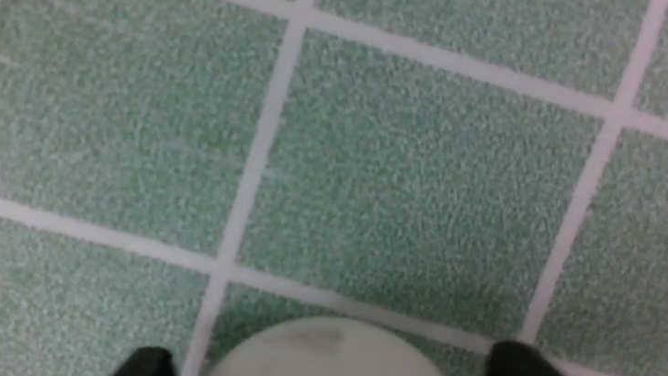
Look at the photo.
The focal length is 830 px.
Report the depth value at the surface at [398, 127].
123 mm
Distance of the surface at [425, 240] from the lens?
127 mm
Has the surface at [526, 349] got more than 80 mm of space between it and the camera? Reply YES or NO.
YES
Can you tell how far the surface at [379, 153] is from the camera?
124 mm
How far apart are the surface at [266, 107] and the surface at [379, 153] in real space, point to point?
18 mm
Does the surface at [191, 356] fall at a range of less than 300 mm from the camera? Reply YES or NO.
YES
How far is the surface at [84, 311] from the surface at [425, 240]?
53 mm
